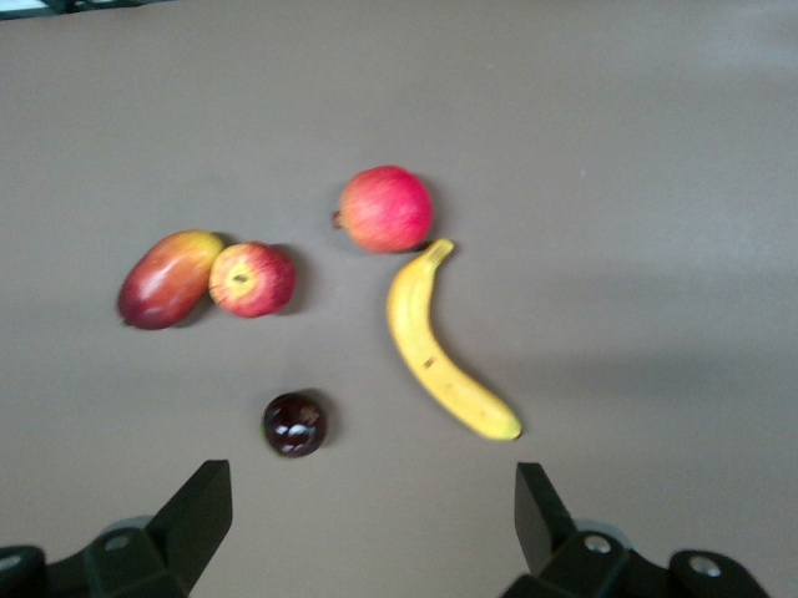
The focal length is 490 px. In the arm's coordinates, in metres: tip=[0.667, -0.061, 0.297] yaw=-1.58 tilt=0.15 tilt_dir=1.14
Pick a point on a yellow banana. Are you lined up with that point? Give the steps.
Yellow banana: pixel (437, 356)
Going straight down, the gripper lands at: (433, 366)
Gap right in the picture ~ 0.004 m
Gap up in the picture ~ 0.008 m
Picture right, in the arm's axes = (cos(yaw), sin(yaw)) = (cos(-1.58), sin(-1.58)) = (-0.009, -1.000)
Picture up, in the arm's axes = (-sin(yaw), cos(yaw)) = (1.000, -0.009)
Move = gap right * picture right + gap up * picture up = 0.004 * (-0.009, -1.000) + 0.008 * (1.000, -0.009) = (0.008, -0.004) m
New position = tip + move = (0.667, -0.061) + (0.008, -0.004) = (0.675, -0.065) m
Distance to move = sqrt(0.008**2 + (-0.004)**2) = 0.009 m
Lined up (within 0.02 m)? 0.009 < 0.02, so yes
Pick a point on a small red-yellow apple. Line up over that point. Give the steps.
Small red-yellow apple: pixel (251, 278)
Going straight down, the gripper lands at: (433, 366)
Gap right in the picture ~ -0.152 m
Gap up in the picture ~ 0.081 m
Picture right, in the arm's axes = (cos(yaw), sin(yaw)) = (cos(-1.58), sin(-1.58)) = (-0.009, -1.000)
Picture up, in the arm's axes = (-sin(yaw), cos(yaw)) = (1.000, -0.009)
Move = gap right * picture right + gap up * picture up = -0.152 * (-0.009, -1.000) + 0.081 * (1.000, -0.009) = (0.082, 0.151) m
New position = tip + move = (0.667, -0.061) + (0.082, 0.151) = (0.749, 0.090) m
Distance to move = sqrt(0.082**2 + 0.151**2) = 0.172 m
Lined up before the move (within 0.02 m)? 0.172 >= 0.02, so no
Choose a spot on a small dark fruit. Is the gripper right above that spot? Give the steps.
Small dark fruit: pixel (296, 424)
Going straight down, the gripper lands at: (433, 366)
Gap right in the picture ~ -0.124 m
Gap up in the picture ~ -0.050 m
Picture right, in the arm's axes = (cos(yaw), sin(yaw)) = (cos(-1.58), sin(-1.58)) = (-0.009, -1.000)
Picture up, in the arm's axes = (-sin(yaw), cos(yaw)) = (1.000, -0.009)
Move = gap right * picture right + gap up * picture up = -0.124 * (-0.009, -1.000) + (-0.050) * (1.000, -0.009) = (-0.049, 0.124) m
New position = tip + move = (0.667, -0.061) + (-0.049, 0.124) = (0.618, 0.063) m
Distance to move = sqrt((-0.049)**2 + 0.124**2) = 0.133 m
Lined up (within 0.02 m)? 0.133 >= 0.02, so no
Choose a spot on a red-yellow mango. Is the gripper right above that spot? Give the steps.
Red-yellow mango: pixel (170, 278)
Going straight down, the gripper lands at: (433, 366)
Gap right in the picture ~ -0.236 m
Gap up in the picture ~ 0.083 m
Picture right, in the arm's axes = (cos(yaw), sin(yaw)) = (cos(-1.58), sin(-1.58)) = (-0.009, -1.000)
Picture up, in the arm's axes = (-sin(yaw), cos(yaw)) = (1.000, -0.009)
Move = gap right * picture right + gap up * picture up = -0.236 * (-0.009, -1.000) + 0.083 * (1.000, -0.009) = (0.085, 0.235) m
New position = tip + move = (0.667, -0.061) + (0.085, 0.235) = (0.752, 0.174) m
Distance to move = sqrt(0.085**2 + 0.235**2) = 0.250 m
Lined up (within 0.02 m)? 0.250 >= 0.02, so no
